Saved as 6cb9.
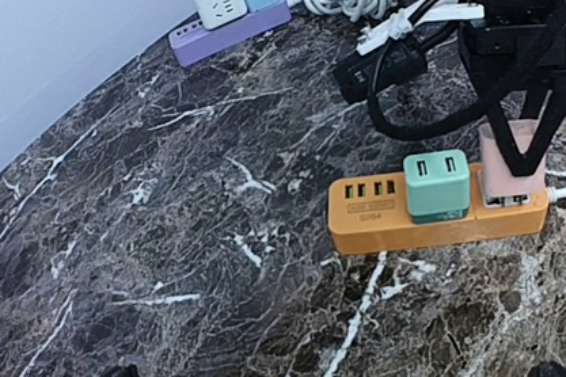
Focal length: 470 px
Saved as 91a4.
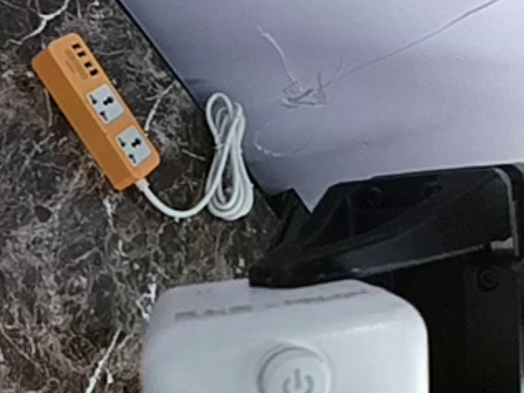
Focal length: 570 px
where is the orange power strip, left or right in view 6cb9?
right
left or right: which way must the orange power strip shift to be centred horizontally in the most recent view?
right
